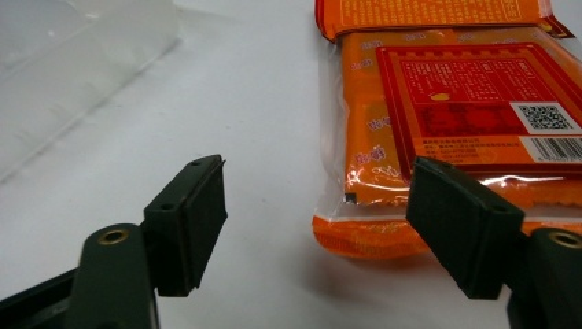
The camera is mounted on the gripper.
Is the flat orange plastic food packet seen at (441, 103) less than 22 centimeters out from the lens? yes
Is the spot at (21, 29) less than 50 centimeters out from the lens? yes
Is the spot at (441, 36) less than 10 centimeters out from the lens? no
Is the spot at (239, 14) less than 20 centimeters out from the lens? no
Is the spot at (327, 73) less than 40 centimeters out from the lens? yes
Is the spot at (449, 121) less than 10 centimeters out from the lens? no
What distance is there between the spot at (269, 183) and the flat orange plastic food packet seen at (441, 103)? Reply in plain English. I get 10.3 centimeters.
